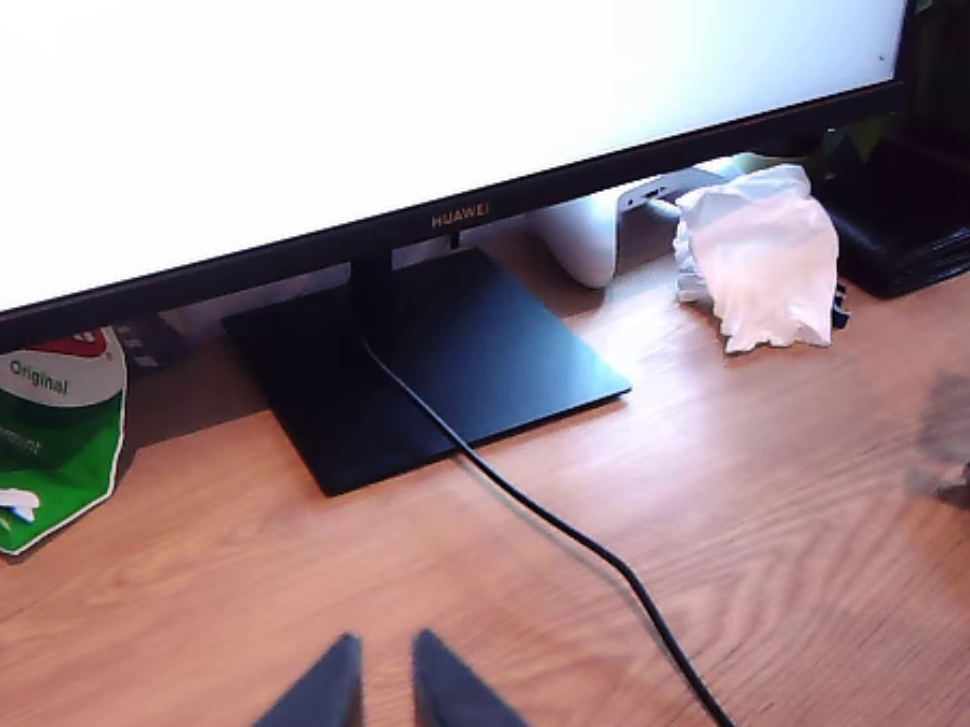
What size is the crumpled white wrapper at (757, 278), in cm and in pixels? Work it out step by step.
Actual size ≈ 10.7 cm
Edge pixels: (749, 173), (762, 344)
Apparent size = √((762 − 749)² + (344 − 173)²) = 171 px
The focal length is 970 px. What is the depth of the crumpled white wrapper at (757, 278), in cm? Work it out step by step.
Depth = focal length × actual size / apparent size = 970 × 10.7 / 171 = 60.7 cm
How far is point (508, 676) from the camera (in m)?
0.40
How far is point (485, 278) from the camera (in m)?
0.64
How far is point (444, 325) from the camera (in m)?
0.60
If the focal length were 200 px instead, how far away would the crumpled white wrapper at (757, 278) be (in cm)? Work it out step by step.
Depth = focal length × actual size / apparent size = 200 × 10.7 / 171 = 12.5 cm
